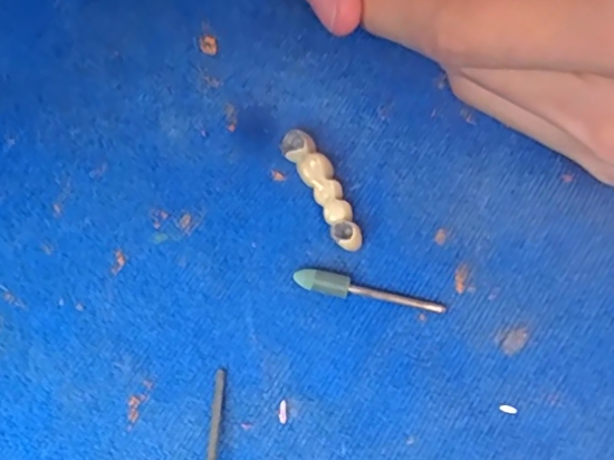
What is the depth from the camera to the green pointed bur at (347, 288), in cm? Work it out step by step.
Edge pixels: (293, 274), (446, 310)
Actual size across the line of sight ≈ 4.2 cm
Size in the image = √((446 − 293)² + (310 − 274)²) = 157 px
Focal length ≈ 620 px
Depth = focal length × actual size ÷ size in the image = 620 × 4.2 ÷ 157 = 16.6 cm
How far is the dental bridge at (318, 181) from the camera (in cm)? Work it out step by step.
Edge pixels: (290, 130), (360, 248)
Actual size across the line of sight ≈ 3.8 cm
Size in the image = √((360 − 290)² + (248 − 130)²) = 137 px
Depth = focal length × actual size ÷ size in the image = 620 × 3.8 ÷ 137 = 17.2 cm
